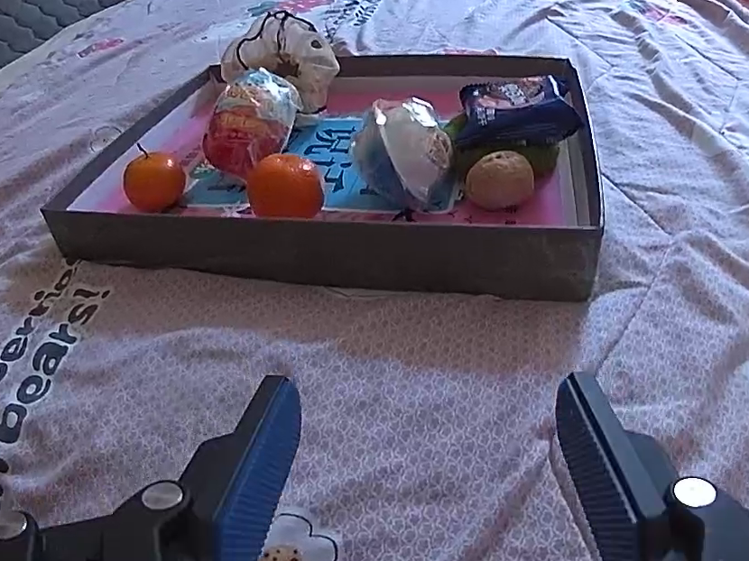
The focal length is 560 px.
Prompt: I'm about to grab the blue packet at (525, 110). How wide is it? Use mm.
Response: About 58mm, judging by the image.

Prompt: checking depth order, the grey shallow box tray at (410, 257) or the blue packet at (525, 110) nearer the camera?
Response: The grey shallow box tray is nearer the lens.

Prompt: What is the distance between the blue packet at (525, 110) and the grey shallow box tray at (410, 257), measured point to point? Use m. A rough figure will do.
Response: Best guess: 0.11m.

